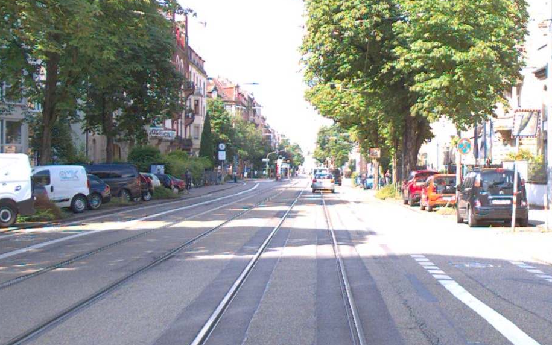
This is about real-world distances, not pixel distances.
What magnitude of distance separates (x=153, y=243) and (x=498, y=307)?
404 inches

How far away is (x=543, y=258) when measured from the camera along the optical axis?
18.6 metres

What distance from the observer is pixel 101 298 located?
11730mm

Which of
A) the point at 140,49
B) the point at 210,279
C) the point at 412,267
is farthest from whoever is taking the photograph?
the point at 140,49

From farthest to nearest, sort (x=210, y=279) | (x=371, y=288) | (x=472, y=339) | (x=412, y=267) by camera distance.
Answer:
(x=412, y=267)
(x=210, y=279)
(x=371, y=288)
(x=472, y=339)

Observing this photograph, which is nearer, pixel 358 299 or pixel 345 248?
pixel 358 299

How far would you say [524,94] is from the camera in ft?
250

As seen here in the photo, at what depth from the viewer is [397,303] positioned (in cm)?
1123

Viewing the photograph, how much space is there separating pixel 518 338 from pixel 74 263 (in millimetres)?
8736

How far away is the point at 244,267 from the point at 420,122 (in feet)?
135

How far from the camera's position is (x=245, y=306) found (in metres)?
10.9

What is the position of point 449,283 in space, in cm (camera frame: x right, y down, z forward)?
(245, 148, 1361)

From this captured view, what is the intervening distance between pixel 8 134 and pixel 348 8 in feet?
70.0

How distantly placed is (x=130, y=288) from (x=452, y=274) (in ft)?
16.7

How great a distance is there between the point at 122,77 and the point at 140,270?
3286cm

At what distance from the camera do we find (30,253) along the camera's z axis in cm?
1820

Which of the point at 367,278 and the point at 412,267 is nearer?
the point at 367,278

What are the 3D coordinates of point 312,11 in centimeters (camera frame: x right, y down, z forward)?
(194, -809, 5122)

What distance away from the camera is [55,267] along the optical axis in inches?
604

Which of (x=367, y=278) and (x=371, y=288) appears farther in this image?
(x=367, y=278)

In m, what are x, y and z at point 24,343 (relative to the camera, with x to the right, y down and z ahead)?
(-2.21, 1.44, 8.76)

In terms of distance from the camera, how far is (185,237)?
21.6m

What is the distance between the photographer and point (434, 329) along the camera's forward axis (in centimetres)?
935
